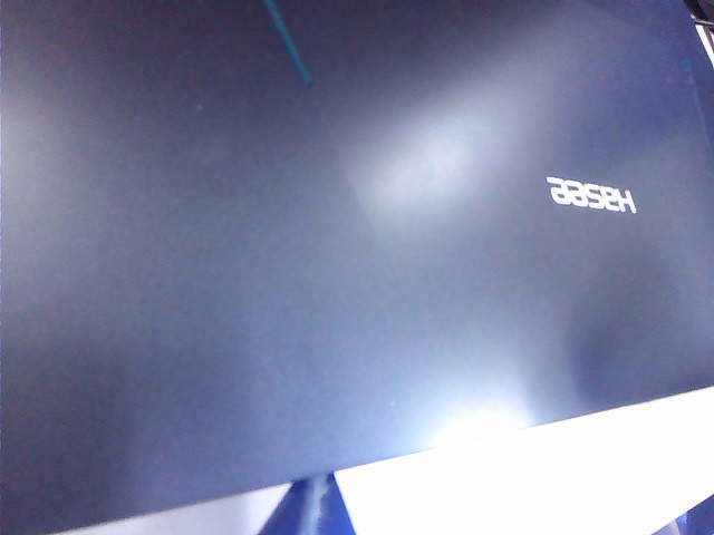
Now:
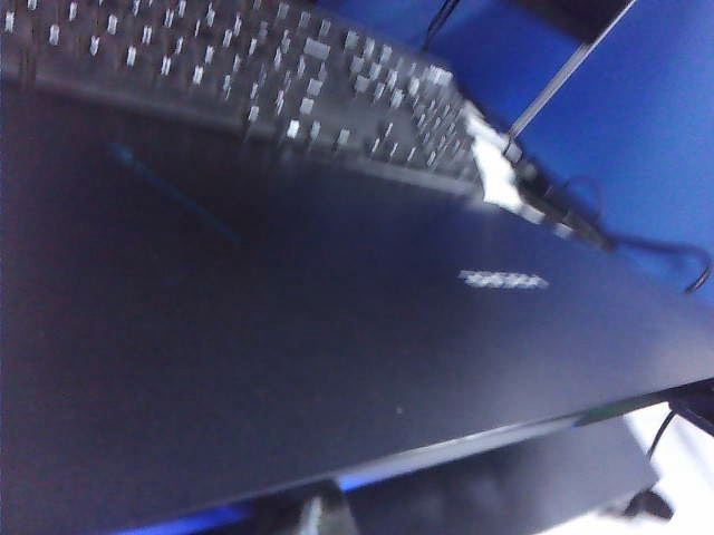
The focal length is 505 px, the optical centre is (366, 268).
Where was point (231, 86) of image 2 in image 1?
out of view
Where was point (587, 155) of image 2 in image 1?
out of view
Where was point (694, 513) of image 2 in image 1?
out of view
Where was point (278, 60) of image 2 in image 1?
out of view
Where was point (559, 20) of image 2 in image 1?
out of view
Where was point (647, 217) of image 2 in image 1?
out of view
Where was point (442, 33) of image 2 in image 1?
out of view
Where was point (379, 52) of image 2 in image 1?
out of view
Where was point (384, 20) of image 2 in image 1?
out of view
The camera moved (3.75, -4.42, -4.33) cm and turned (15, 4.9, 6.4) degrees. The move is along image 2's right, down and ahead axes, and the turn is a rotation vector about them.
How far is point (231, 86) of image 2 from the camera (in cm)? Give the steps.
In image 1: out of view, so can't triangulate
Depth by eye: about 32.0 cm
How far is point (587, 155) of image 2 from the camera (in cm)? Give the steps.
In image 1: out of view, so can't triangulate
Depth by eye: about 73.8 cm
